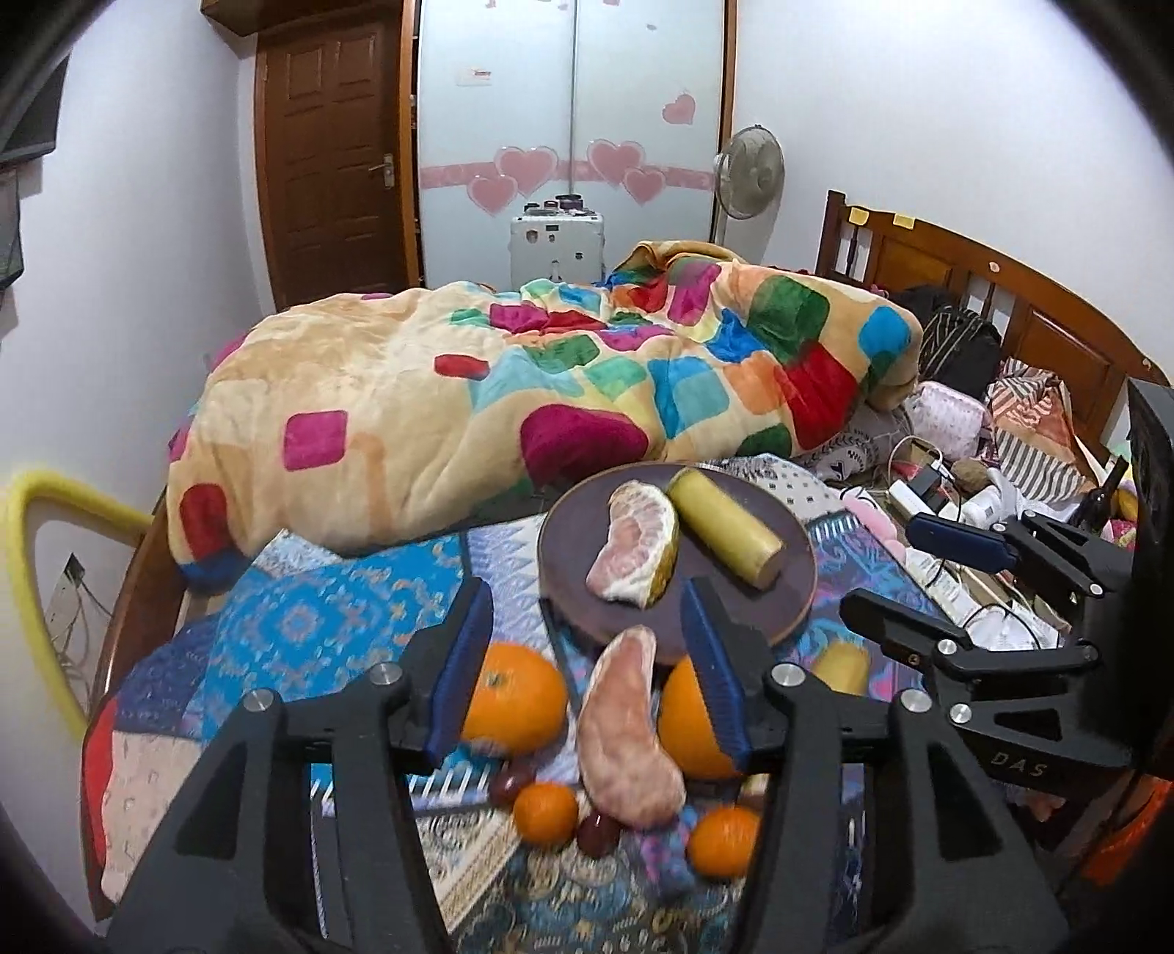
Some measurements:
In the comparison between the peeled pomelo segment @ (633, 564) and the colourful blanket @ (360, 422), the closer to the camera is the peeled pomelo segment.
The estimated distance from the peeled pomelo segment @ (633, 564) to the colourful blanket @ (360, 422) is 39.9 cm.
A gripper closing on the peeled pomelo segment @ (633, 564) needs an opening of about 5.0 cm.
